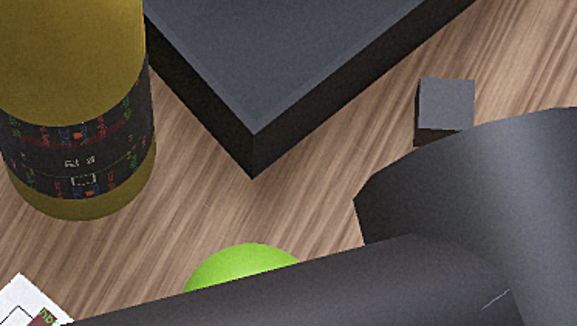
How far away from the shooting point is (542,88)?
1.109 metres

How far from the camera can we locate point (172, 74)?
1.074 metres

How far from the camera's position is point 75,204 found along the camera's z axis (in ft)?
3.423

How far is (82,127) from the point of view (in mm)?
933

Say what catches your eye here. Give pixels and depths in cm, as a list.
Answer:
- bottle (58,47): 84.6 cm

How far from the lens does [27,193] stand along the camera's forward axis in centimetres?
105.5
